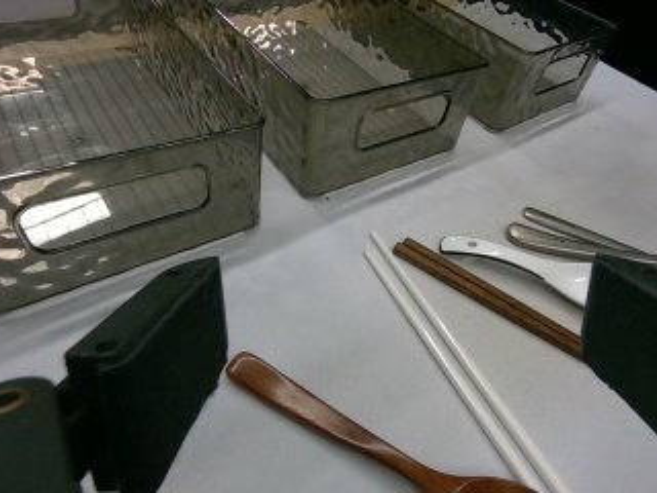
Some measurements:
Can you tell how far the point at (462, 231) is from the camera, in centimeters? 30.6
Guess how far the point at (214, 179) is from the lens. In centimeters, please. 24.0
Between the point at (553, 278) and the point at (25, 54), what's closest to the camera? point at (553, 278)
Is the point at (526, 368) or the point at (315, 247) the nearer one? point at (526, 368)
